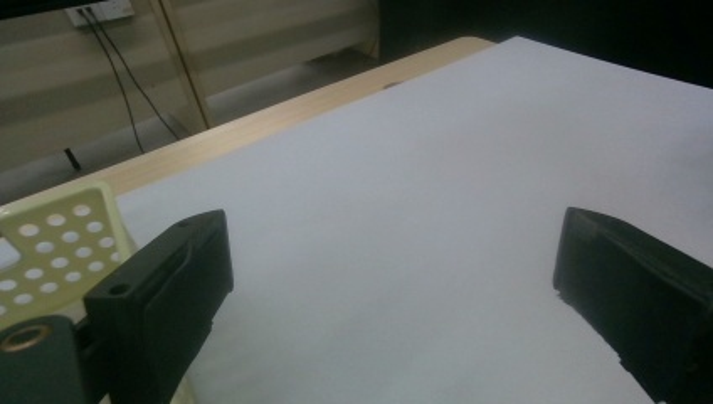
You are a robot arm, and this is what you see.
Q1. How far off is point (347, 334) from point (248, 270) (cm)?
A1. Estimated: 9.6 cm.

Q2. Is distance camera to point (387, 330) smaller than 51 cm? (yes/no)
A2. yes

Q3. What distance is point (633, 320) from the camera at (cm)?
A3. 7.1 cm from the camera.

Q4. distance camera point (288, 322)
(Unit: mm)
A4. Close to 252 mm.

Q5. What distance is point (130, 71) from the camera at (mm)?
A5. It's roughly 1199 mm from the lens.

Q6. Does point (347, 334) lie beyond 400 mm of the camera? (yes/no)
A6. no

